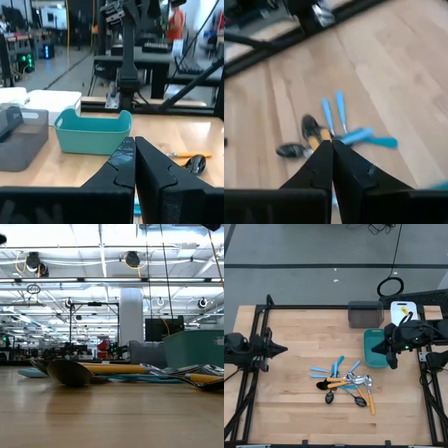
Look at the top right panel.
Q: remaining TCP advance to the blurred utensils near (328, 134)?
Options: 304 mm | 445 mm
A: 304 mm
